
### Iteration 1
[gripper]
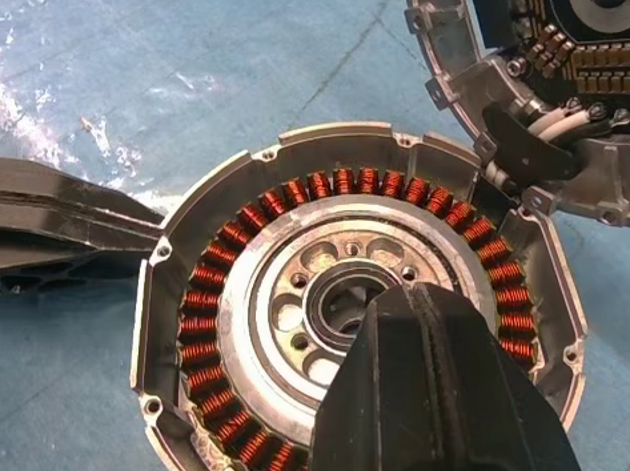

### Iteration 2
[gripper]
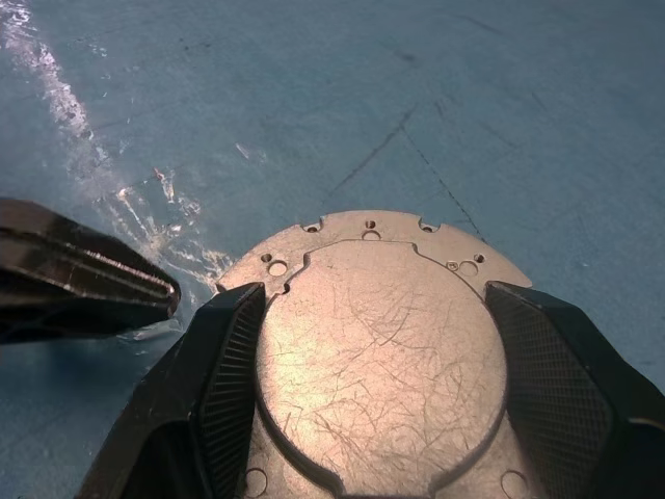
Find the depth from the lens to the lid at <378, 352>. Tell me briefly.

The camera is 9.0 centimetres from the lid at <378, 352>.

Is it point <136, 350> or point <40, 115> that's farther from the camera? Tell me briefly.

I'd go with point <40, 115>.

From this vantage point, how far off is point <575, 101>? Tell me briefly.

About 22.6 centimetres.

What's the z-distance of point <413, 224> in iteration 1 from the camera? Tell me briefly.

I'd say 12.8 centimetres.

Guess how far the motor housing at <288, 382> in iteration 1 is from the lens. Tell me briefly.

Roughly 11.1 centimetres from the viewpoint.

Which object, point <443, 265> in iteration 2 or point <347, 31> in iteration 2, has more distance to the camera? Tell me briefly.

The more distant is point <347, 31> in iteration 2.

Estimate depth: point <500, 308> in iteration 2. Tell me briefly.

Looks like 9.6 centimetres.

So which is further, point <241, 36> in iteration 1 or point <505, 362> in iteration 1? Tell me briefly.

Point <241, 36> in iteration 1 is further.

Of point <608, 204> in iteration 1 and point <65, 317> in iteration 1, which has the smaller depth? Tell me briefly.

Going with point <608, 204> in iteration 1.

